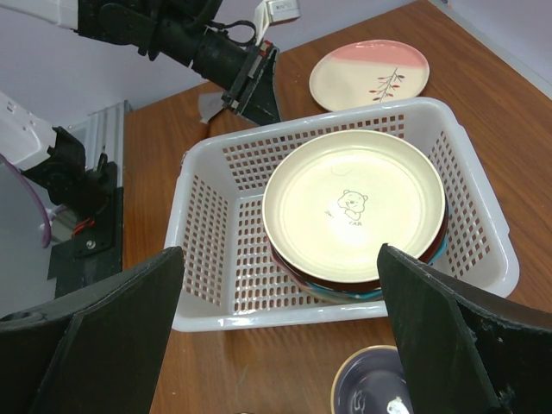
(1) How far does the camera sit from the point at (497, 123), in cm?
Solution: It's about 50.1cm away.
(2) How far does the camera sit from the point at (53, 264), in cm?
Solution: It's about 55.1cm away.
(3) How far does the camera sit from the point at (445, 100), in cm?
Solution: It's about 55.0cm away.
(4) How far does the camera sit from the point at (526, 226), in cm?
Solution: It's about 41.1cm away.
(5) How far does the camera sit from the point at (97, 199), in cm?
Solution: It's about 56.6cm away.
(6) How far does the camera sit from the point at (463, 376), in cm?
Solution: It's about 7.9cm away.
